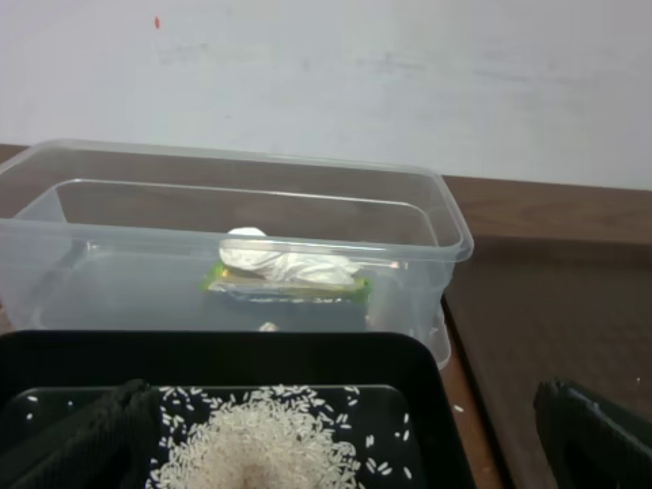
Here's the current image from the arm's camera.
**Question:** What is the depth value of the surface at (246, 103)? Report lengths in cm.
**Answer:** I'd estimate 56.0cm.

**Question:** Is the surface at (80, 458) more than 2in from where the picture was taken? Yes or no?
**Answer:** yes

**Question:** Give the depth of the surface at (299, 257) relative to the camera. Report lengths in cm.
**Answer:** About 26.5cm from the camera.

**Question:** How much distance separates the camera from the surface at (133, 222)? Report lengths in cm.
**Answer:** Approximately 38.9cm.

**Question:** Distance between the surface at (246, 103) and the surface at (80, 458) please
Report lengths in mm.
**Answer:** My estimate is 534mm.

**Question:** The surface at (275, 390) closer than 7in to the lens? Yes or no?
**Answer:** no

